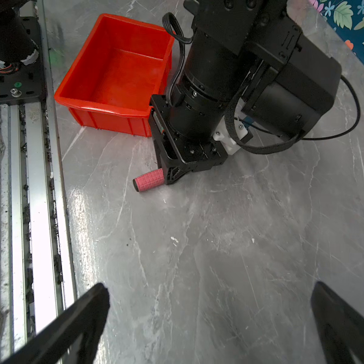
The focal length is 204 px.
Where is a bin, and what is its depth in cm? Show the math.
Pixel: (124, 73)
Endpoints: (98, 128), (133, 19)
Span in pixels = √((133 - 98)² + (128 - 19)²) = 114 px
True span ≈ 20.5 cm
Depth = focal length · true span / span in pixels = 204 · 20.5 / 114 = 36.7 cm
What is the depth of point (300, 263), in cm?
30.8
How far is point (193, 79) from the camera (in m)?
0.192
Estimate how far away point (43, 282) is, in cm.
24.9
